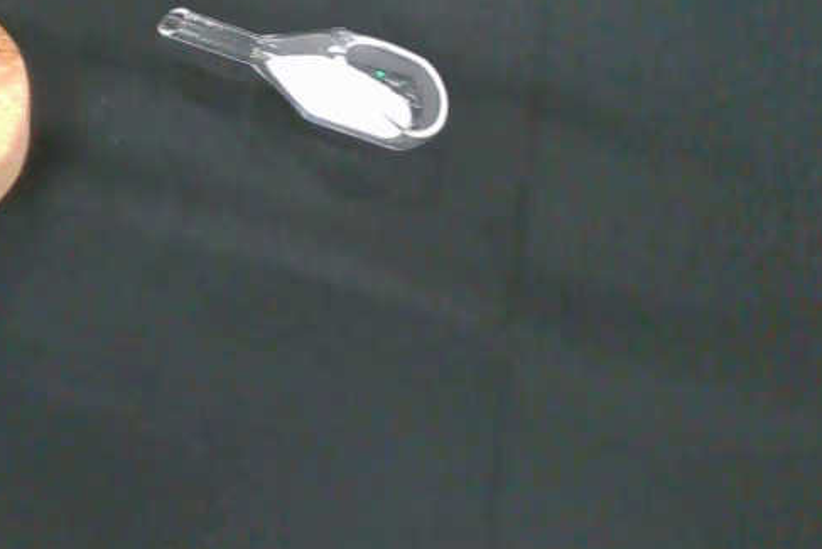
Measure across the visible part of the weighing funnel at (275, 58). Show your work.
Real size ~ 10.9 cm
Endpoints: (161, 20), (448, 116)
Size in the image = sqrt((448 - 161)**2 + (116 - 20)**2) = 303 px
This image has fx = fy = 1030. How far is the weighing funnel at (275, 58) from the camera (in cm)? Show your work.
Distance = focal length * real size / size in the image = 1030 * 10.9 / 303 = 37.1 cm
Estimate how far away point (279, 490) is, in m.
0.32
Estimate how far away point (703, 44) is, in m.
0.43
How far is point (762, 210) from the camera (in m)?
0.41
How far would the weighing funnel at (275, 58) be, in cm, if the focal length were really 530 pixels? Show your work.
Distance = focal length * real size / size in the image = 530 * 10.9 / 303 = 19.1 cm
